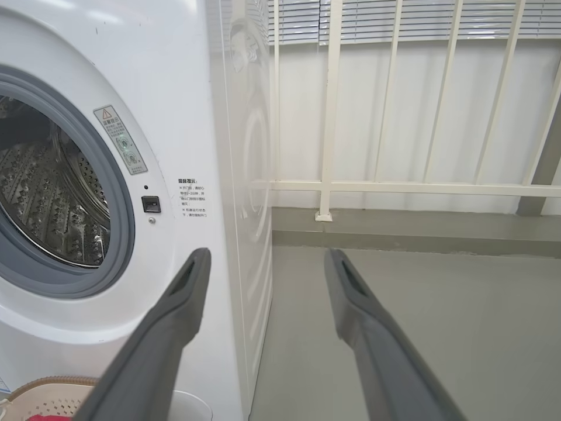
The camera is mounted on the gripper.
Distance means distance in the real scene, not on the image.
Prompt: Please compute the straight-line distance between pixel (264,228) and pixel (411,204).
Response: About 101.7cm, straight-line.

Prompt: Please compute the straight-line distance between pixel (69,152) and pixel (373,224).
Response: About 114.7cm, straight-line.

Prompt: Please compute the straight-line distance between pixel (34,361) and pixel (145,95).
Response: About 55.8cm, straight-line.

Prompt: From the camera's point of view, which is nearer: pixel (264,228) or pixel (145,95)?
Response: Closer: pixel (145,95)

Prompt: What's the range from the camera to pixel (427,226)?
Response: 126.8cm from the camera.

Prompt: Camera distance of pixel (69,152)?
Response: Pixel (69,152) sits about 74.1cm away.

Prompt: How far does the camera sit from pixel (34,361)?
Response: 48.1cm or so.

